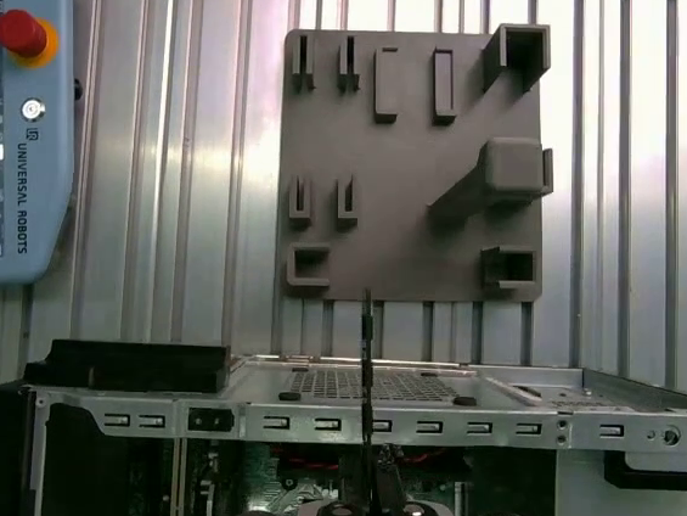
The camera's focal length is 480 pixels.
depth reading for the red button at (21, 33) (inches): 12.8
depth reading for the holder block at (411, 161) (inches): 15.1
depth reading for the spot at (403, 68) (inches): 15.4
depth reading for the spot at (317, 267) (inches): 14.5
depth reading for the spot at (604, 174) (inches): 15.7
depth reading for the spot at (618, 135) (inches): 15.8
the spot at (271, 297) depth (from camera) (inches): 14.8
